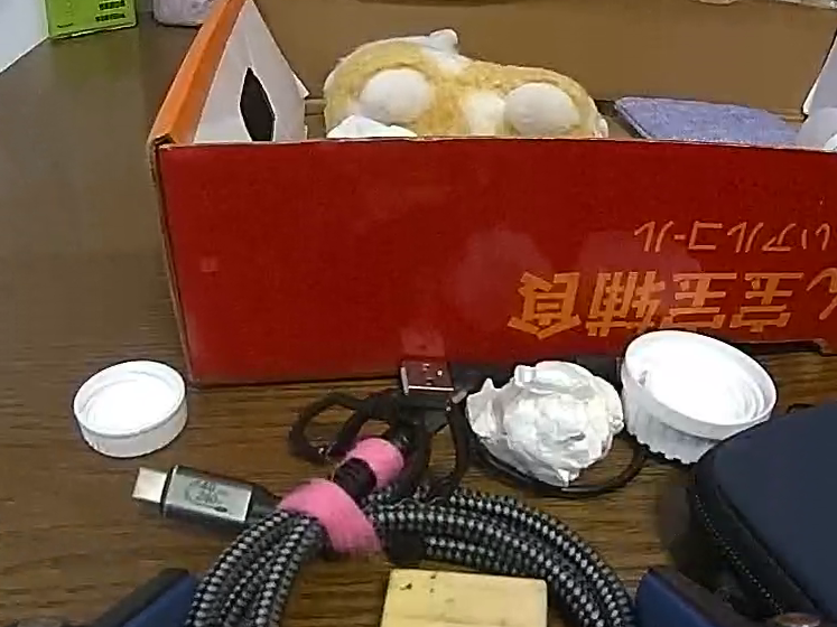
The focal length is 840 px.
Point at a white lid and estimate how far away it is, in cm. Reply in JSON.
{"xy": [697, 393], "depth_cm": 20.2}
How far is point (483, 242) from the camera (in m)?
0.204
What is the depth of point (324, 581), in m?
0.175
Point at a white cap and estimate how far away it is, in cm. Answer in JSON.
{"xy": [131, 404], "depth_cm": 20.8}
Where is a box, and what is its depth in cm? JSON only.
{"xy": [652, 275], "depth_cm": 21.6}
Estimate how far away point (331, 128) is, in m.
0.297
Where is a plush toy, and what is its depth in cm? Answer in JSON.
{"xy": [462, 91], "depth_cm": 28.8}
